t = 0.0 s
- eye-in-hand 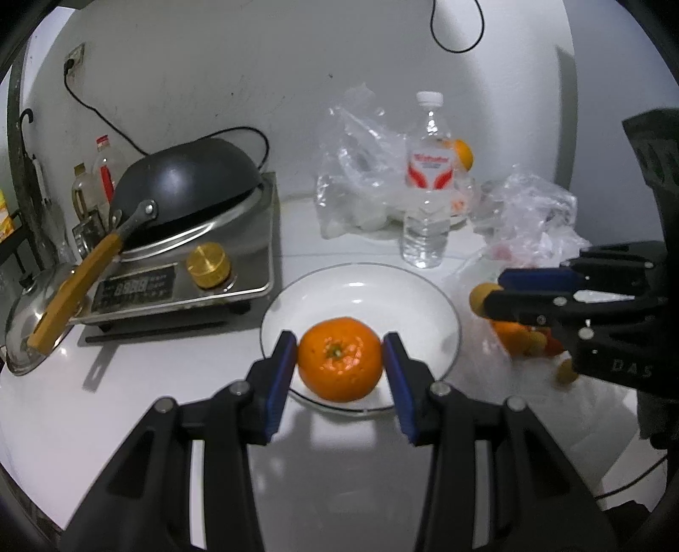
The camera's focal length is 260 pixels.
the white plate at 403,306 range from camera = 26.6 cm
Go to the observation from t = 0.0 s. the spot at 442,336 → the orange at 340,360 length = 14.6 cm
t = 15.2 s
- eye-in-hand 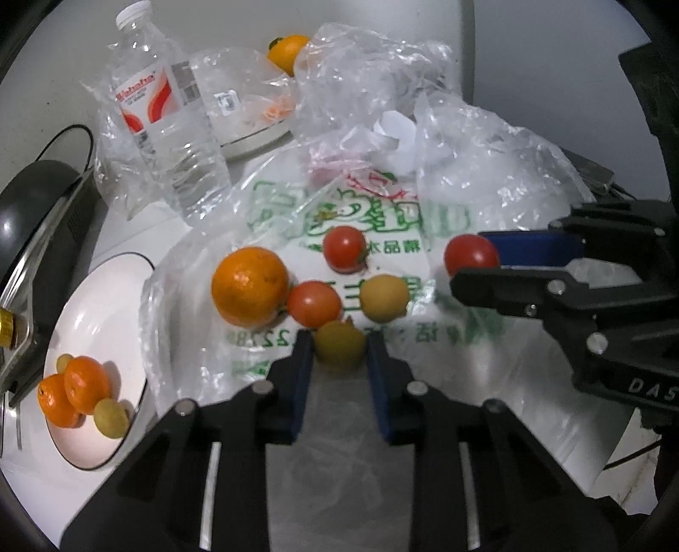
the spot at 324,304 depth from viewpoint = 12.8 cm
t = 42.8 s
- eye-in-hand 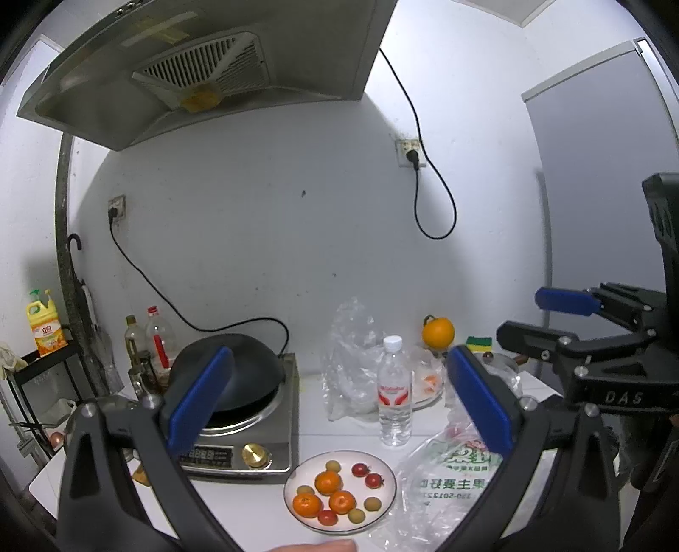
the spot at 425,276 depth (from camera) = 76.2 cm
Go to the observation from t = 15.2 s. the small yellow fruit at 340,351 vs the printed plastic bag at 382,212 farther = The printed plastic bag
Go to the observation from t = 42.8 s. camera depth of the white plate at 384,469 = 33.8 cm
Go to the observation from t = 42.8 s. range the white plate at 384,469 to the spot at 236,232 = 68.3 cm
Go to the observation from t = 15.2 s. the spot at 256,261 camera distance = 12.6 cm
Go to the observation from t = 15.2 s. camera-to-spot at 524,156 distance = 14.7 cm
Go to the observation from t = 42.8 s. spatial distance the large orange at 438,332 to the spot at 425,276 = 18.0 cm
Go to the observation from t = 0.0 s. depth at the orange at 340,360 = 10.8 cm
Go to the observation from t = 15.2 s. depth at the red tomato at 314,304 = 12.7 cm
